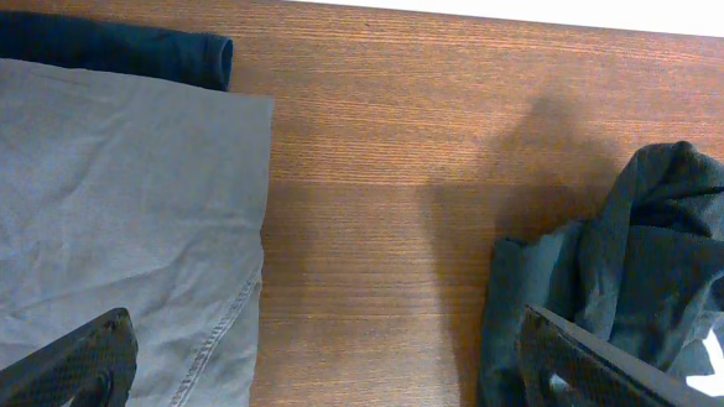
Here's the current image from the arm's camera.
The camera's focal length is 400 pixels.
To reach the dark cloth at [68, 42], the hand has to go left.
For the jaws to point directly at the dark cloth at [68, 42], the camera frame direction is up.
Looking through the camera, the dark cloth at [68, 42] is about 0.277 m away.
